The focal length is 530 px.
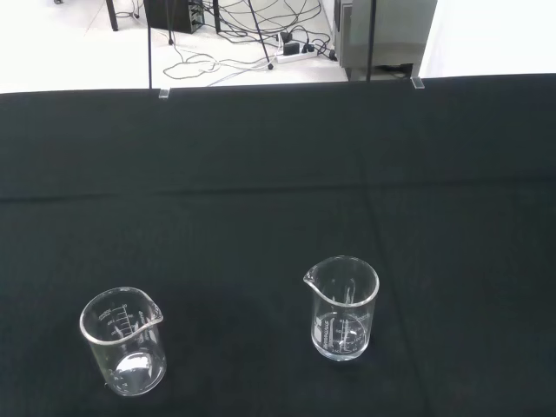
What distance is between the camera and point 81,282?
2.187 ft

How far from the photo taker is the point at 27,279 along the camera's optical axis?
672mm

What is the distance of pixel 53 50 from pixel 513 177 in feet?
8.466

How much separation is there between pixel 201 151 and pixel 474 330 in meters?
0.506

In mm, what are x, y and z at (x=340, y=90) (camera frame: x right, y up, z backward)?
(117, 232, -1038)

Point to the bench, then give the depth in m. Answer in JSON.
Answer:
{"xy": [261, 139], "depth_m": 0.910}

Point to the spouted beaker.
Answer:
(342,307)

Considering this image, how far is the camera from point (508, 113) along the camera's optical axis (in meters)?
0.965

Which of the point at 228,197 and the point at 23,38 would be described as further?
the point at 23,38

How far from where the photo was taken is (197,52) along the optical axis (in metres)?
2.740

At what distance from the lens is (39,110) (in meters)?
0.992

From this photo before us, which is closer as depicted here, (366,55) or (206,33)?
(366,55)

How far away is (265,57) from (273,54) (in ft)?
0.157

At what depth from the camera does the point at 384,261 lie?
685 mm

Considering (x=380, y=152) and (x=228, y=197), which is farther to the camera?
(x=380, y=152)

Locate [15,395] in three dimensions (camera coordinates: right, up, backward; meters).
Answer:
(-0.271, -0.191, -0.548)

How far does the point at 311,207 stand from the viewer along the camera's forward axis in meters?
0.772

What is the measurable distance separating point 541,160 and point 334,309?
1.717ft

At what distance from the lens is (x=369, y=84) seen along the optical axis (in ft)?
3.462
